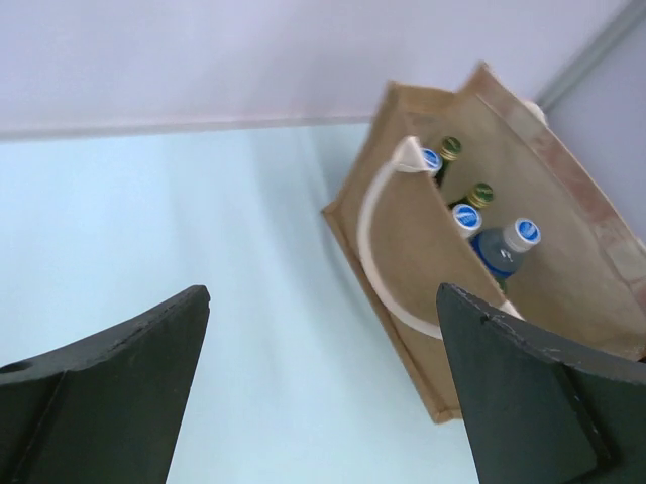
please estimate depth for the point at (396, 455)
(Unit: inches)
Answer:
~18.7 inches.
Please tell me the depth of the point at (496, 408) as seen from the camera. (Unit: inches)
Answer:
~3.9 inches.
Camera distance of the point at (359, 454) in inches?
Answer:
~18.4 inches.
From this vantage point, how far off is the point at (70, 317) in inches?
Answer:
~17.8 inches.
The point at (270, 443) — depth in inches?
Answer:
~17.6 inches.
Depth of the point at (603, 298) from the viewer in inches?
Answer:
~16.1 inches.
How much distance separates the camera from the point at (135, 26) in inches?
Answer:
~18.3 inches.
